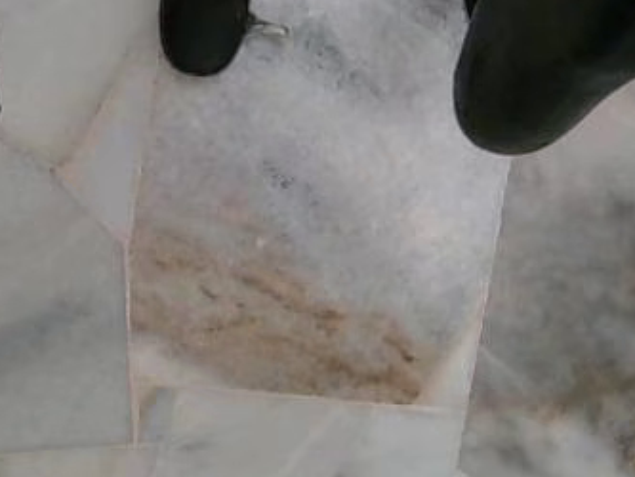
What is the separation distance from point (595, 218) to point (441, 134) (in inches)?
6.39

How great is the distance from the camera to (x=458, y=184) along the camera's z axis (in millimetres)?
687

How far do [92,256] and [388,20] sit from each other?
32.7cm

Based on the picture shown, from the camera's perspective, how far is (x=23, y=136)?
2.011 feet

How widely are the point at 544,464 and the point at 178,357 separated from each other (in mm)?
350

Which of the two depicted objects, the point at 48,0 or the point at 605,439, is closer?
the point at 48,0

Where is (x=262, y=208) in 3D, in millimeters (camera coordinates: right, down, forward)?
(-49, -26, 656)

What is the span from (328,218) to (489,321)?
0.569 ft

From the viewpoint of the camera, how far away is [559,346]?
28.49 inches

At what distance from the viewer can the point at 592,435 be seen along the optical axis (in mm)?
740

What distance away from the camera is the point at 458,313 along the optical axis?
70.1cm

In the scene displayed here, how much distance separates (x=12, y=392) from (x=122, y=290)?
0.426 ft

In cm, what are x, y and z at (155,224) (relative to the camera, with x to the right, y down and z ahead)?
(-14.0, -1.2, 64.0)

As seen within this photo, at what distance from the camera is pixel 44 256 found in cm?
62.7

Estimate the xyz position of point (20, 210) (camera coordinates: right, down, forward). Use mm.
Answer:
(-253, -23, 619)

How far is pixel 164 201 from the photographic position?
64.0 centimetres

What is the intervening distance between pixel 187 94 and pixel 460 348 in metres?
0.330

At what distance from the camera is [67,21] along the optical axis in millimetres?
609

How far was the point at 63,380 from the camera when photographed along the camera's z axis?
2.099 feet
